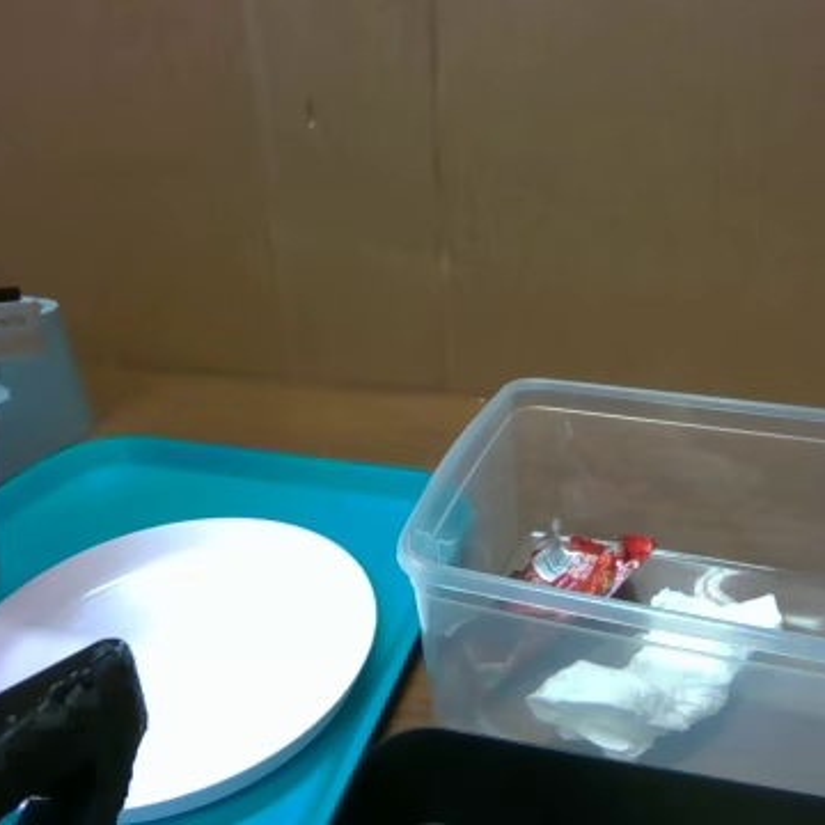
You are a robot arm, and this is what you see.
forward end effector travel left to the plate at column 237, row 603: 23.0 cm
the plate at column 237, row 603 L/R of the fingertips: left
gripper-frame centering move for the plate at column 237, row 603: 13.2 cm to the left and 17.6 cm down
